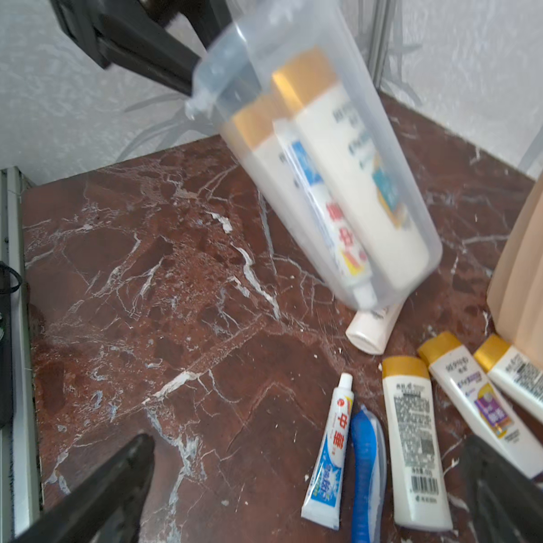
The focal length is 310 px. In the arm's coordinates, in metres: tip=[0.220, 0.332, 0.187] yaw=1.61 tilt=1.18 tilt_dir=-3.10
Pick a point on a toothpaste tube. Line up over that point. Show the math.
Toothpaste tube: at (321, 507)
Where the gripper would land: (305, 511)
Offset right in the picture ≈ 0.012 m
Offset up in the picture ≈ 0.002 m
Picture right, in the arm's axes = (cos(yaw), sin(yaw)) = (cos(1.61), sin(1.61)) = (-0.039, 0.999)
Picture up, in the arm's axes = (-sin(yaw), cos(yaw)) = (-0.999, -0.039)
Move = offset right × picture right + offset up × picture up = 0.012 × (-0.039, 0.999) + 0.002 × (-0.999, -0.039) = (-0.002, 0.012) m
Goal = tip + move = (0.220, 0.332) + (-0.002, 0.012) = (0.218, 0.344) m
Length of the move = √((-0.002)² + 0.012²) = 0.012 m
Lined up before moving (within 0.02 m)? 0.012 < 0.02, so yes
